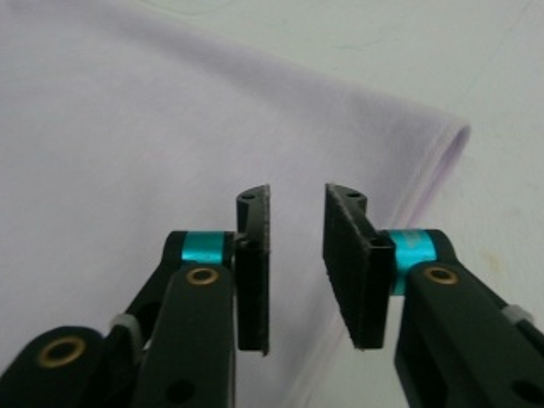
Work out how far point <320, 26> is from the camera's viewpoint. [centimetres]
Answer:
About 28.5 centimetres.
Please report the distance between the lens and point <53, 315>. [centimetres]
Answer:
About 14.6 centimetres.
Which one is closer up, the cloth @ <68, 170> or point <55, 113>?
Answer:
The cloth @ <68, 170>.
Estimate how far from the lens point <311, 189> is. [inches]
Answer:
About 7.3 inches.
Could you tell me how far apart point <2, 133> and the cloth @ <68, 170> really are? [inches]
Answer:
About 2.4 inches.
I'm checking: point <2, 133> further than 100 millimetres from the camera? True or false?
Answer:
True.
